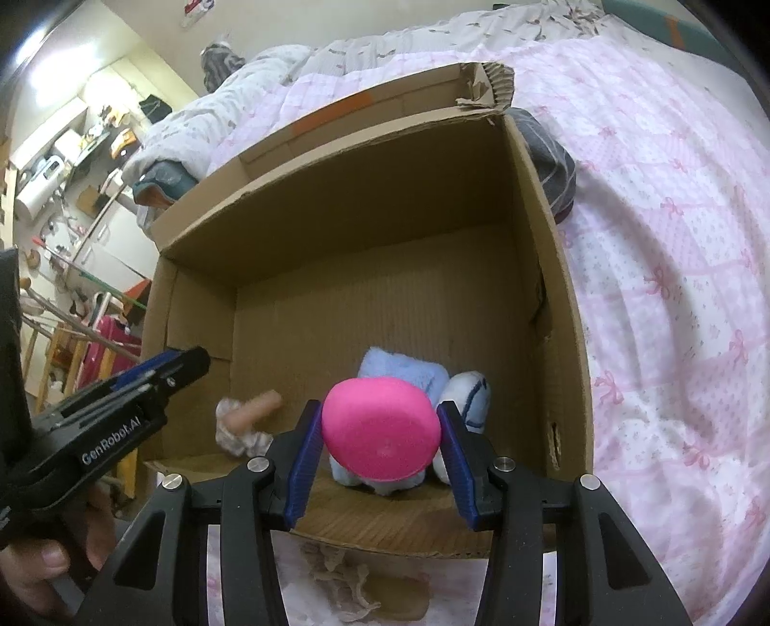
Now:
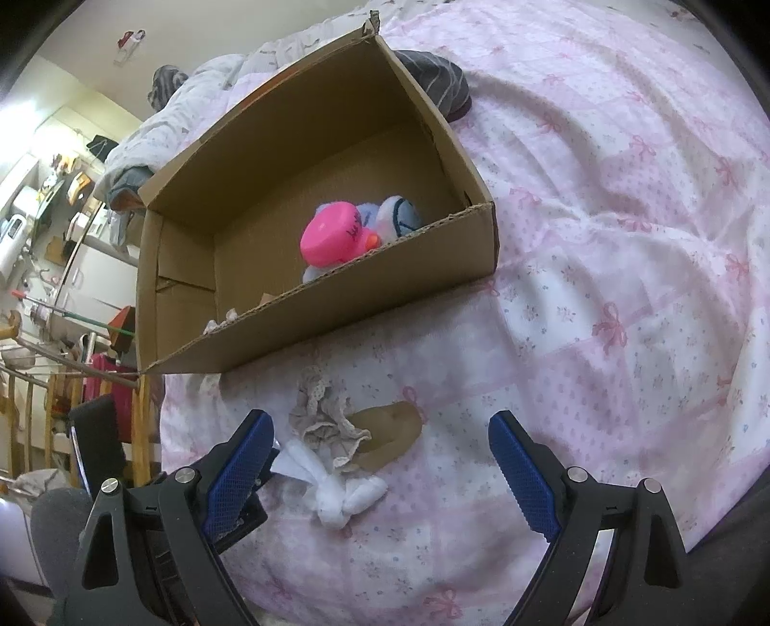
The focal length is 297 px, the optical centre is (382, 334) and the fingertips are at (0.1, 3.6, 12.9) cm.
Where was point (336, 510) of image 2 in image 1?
out of view
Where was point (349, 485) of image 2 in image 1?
out of view
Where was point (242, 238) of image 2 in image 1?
[268, 311]
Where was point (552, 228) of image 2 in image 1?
[620, 435]
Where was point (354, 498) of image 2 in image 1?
out of view
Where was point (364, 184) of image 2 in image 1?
[427, 301]
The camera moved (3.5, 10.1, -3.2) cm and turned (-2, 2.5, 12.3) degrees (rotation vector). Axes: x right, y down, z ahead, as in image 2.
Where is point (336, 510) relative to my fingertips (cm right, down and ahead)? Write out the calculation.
In image 1: out of view, so can't triangulate
Estimated depth: about 15.1 cm
Right of the camera: about -2.7 cm
Down from the camera: about 10.4 cm
Offset = (right, down, depth) - fingertips = (-2.7, 10.4, 15.1) - (0.1, 3.6, 12.9) = (-2.8, 6.8, 2.2) cm
If I closed now, would that point be between the fingertips? no
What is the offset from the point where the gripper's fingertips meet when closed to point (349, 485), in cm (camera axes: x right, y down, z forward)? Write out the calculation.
In image 1: out of view, so can't triangulate
Estimated depth: about 16.5 cm
Right of the camera: about -2.1 cm
Down from the camera: about 9.3 cm
Offset = (right, down, depth) - fingertips = (-2.1, 9.3, 16.5) - (0.1, 3.6, 12.9) = (-2.2, 5.7, 3.6) cm
If I closed now, would that point be between the fingertips? no
